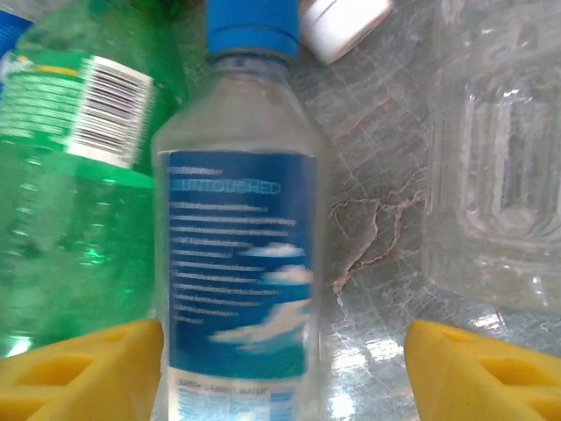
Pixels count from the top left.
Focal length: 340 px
Point x=409, y=100 and point x=84, y=186: which of them is farther from the lens?
point x=409, y=100
Give me the depth of the blue-label bottle located at x=241, y=263. (in centimetres)
8.6 cm
At what distance from the camera does point x=31, y=133 appear? (in centimetres)
9.8 cm
Is point x=427, y=326 nearer to the point the photo was taken from than point x=402, y=25? (yes/no)
yes
Guess how far point x=456, y=45 is from the lens. (in centimetres)
13.1 cm
How far from point x=409, y=100 is the blue-label bottle located at x=241, y=263? (in centimetres)
9.6 cm
